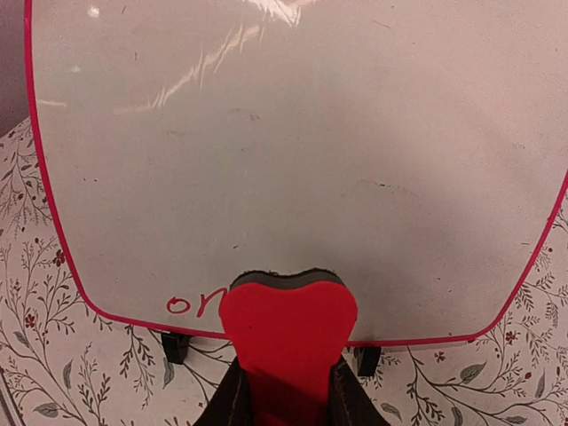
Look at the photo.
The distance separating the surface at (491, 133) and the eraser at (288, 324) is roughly 12.7 cm.
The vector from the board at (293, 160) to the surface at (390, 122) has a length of 4.7 cm.
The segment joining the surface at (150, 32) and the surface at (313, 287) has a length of 12.4 cm.
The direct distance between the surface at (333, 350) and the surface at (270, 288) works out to 2.6 cm.
